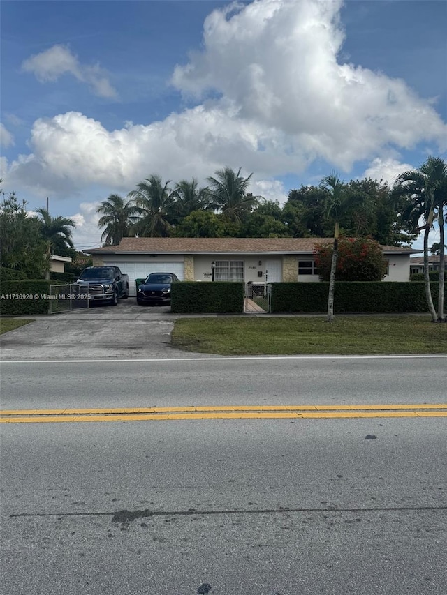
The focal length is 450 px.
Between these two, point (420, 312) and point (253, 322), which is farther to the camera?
point (420, 312)

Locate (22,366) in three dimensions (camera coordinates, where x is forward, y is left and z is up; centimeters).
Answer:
(940, 420, -144)

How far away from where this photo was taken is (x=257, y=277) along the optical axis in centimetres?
2842

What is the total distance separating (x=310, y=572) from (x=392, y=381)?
5.35 meters

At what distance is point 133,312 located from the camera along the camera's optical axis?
19.5m

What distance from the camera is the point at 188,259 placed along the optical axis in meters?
27.8

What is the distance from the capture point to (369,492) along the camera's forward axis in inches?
148

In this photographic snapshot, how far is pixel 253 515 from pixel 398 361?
7.17 meters

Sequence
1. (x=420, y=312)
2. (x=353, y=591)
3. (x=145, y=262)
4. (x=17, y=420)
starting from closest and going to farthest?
(x=353, y=591) → (x=17, y=420) → (x=420, y=312) → (x=145, y=262)

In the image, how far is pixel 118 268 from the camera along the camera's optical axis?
24.8 m

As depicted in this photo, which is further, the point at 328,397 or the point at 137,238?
the point at 137,238

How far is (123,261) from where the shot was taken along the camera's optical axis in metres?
27.5

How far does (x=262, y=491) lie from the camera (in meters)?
3.78

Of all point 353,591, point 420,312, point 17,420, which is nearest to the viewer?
point 353,591

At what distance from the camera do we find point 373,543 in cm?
308

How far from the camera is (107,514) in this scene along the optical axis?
3443 millimetres

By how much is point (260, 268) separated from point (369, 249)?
883 cm

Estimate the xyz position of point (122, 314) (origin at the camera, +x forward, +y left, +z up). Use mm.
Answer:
(18812, 4210, -699)

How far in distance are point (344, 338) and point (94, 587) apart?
1110cm

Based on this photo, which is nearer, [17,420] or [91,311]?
[17,420]

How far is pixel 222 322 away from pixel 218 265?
12778mm

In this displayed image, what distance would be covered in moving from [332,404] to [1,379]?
574 centimetres

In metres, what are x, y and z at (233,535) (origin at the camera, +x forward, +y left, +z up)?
(3.18, -0.07, -1.68)
